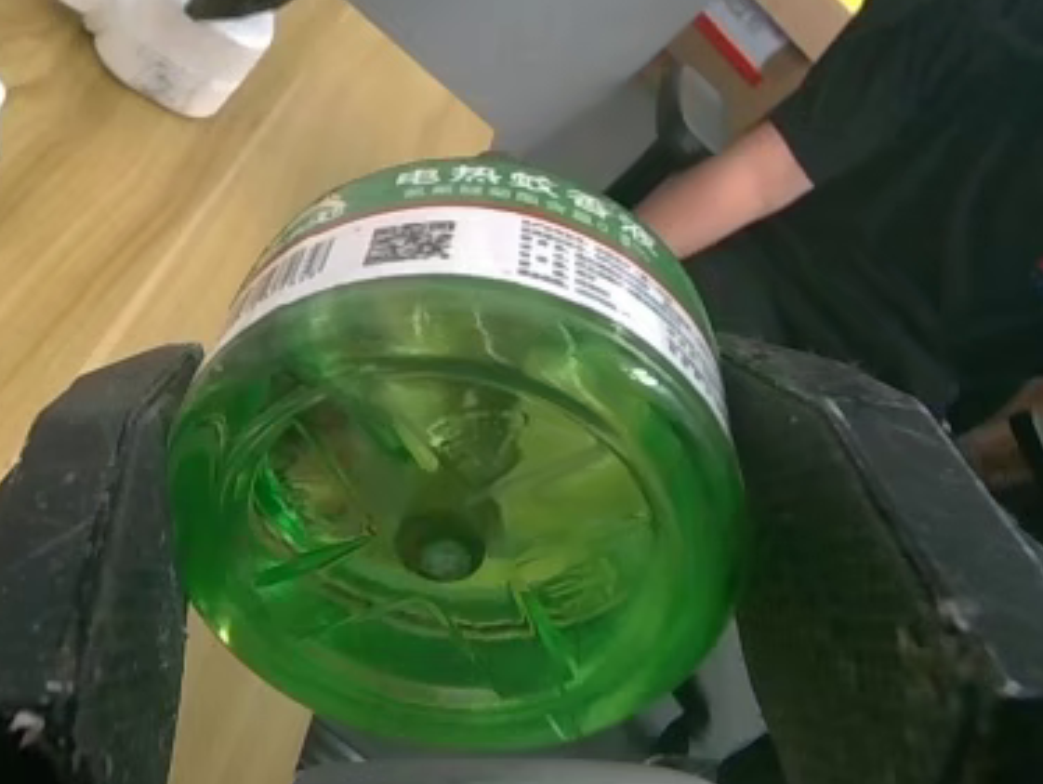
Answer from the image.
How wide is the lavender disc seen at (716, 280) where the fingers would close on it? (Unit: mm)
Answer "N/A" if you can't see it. N/A
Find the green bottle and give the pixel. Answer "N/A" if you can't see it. (450, 433)
